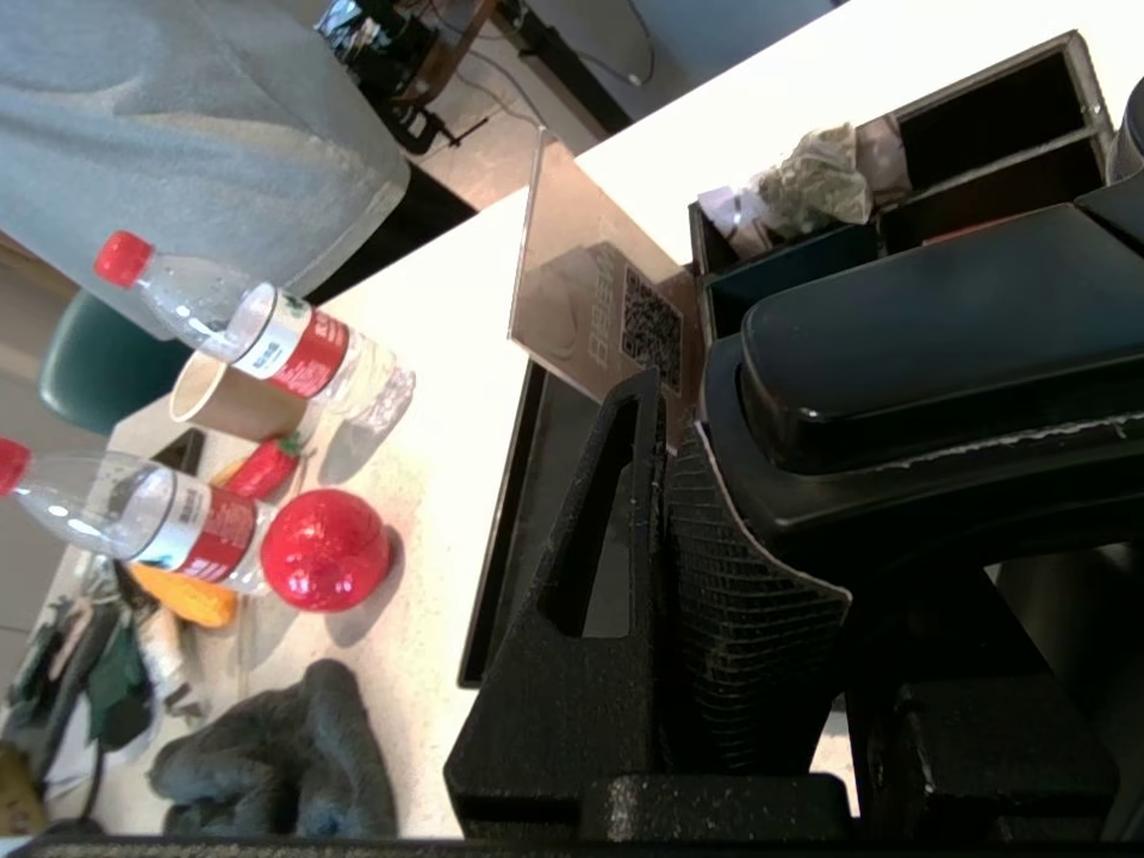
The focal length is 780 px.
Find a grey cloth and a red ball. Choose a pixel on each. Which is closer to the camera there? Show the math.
Grey cloth: pixel (167, 120), depth ≈ 78.8 cm
Red ball: pixel (325, 552), depth ≈ 47.9 cm
Depths: 47.9 < 78.8
Answer: red ball
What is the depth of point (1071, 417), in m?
0.07
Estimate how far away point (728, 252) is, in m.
0.36
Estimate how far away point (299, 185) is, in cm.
88.3
